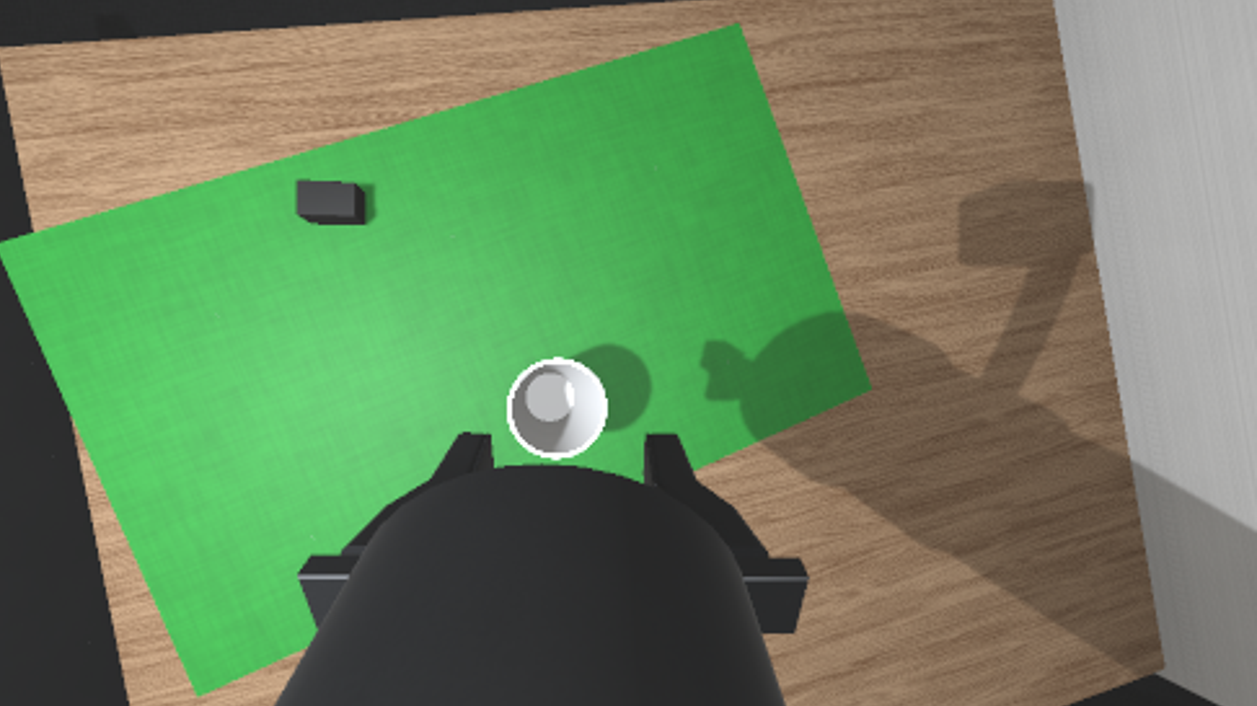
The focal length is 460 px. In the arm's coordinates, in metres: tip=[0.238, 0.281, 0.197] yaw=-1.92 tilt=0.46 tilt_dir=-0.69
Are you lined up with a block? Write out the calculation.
Block: pixel (332, 203)
Spot straight below the gripper: (538, 390)
Error right in the image: about -0.163 m
Error up in the image: about 0.152 m
Image right, in the arm's axes = (cos(yaw), sin(yaw)) = (cos(-1.92), sin(-1.92)) = (-0.342, -0.940)
Image up, in the arm's axes = (-sin(yaw), cos(yaw)) = (0.940, -0.342)
Move = error right * image right + error up * image up = -0.163 * (-0.342, -0.940) + 0.152 * (0.940, -0.342) = (0.199, 0.101) m
Target = tip + move = (0.238, 0.281) + (0.199, 0.101) = (0.437, 0.382) m
Distance to move = sqrt(0.199^2 + 0.101^2) = 0.223 m
Lined up (within 0.02 m)? 0.223 >= 0.02, so no
